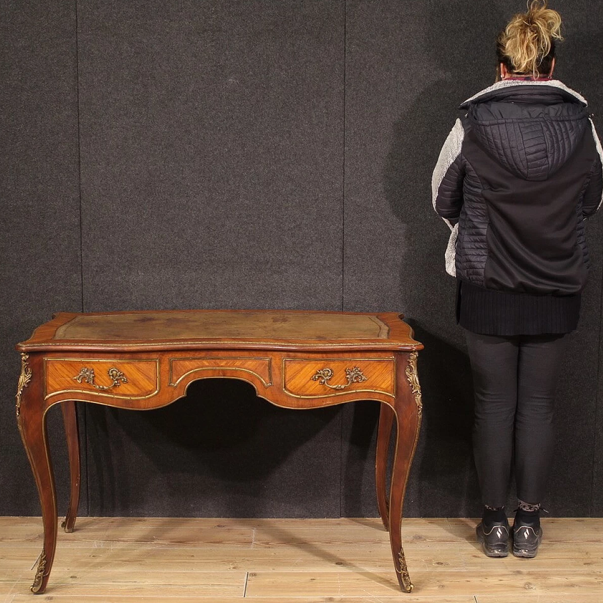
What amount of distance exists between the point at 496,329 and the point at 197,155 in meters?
1.22

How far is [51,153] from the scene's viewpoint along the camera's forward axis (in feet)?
8.41

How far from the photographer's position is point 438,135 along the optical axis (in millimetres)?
2561

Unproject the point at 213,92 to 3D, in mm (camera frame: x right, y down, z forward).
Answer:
(-317, -753, 2536)

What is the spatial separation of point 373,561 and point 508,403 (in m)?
0.69

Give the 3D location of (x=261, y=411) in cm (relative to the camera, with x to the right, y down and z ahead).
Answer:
(-15, 42, 267)

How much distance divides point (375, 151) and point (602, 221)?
0.87 metres

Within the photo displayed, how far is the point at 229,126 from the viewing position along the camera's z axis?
2555 millimetres

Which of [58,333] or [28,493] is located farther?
[28,493]

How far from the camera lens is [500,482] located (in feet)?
7.84

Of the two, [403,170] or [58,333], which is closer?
[58,333]

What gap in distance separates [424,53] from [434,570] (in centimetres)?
178

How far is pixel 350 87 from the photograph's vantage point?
2.54 m

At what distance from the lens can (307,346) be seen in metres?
2.06

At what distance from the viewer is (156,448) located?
8.80 ft

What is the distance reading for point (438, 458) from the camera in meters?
2.71

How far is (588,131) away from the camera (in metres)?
2.19

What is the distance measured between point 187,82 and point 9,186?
2.47ft

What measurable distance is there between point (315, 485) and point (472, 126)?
143 cm

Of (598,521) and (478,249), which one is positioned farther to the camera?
(598,521)

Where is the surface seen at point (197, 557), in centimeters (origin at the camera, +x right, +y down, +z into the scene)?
(-35, 87, 240)
